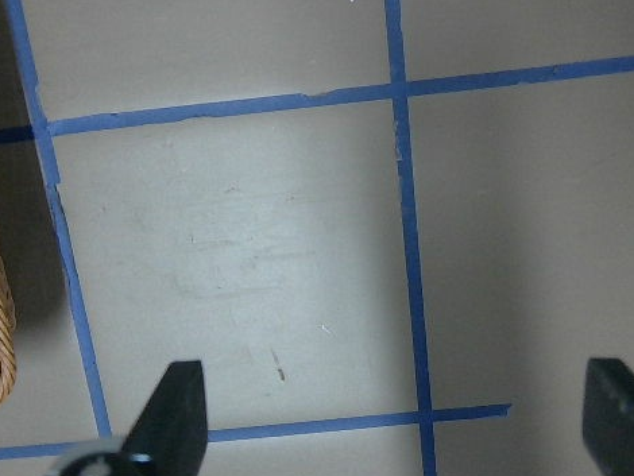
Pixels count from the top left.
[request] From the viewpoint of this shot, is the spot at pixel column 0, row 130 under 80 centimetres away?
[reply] yes
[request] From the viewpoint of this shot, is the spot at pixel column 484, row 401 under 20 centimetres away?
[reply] no
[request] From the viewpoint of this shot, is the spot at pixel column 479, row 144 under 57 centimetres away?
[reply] yes
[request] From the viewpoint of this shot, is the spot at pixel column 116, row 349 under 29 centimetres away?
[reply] no
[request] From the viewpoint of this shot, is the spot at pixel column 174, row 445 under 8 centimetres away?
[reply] no
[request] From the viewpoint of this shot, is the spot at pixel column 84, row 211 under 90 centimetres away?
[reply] yes
